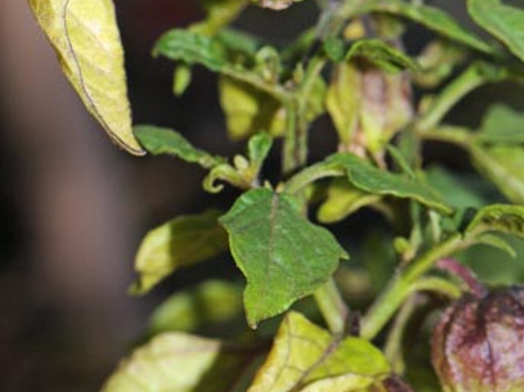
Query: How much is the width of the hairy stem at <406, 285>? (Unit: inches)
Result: approximately 0.1 in
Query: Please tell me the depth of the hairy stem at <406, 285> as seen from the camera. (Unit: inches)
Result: approximately 10.6 in
